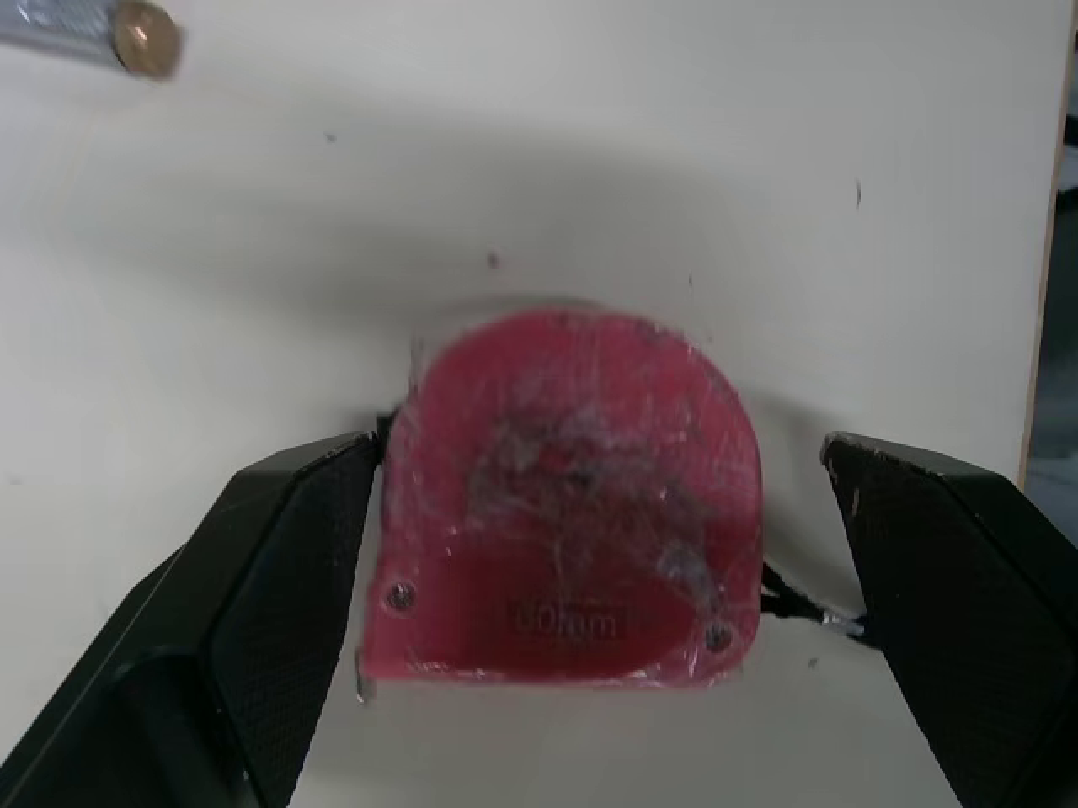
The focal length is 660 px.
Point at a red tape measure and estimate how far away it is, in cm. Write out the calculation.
Location: (566, 514)
Endpoints: (383, 491), (762, 503)
Apparent size = sqrt((762 - 383)**2 + (503 - 491)**2) = 379 px
Real size ~ 5.2 cm
Depth = focal length * real size / apparent size = 660 * 5.2 / 379 = 9.1 cm
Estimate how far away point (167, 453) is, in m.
0.106
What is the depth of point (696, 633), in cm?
8.8
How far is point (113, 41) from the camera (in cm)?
11.7
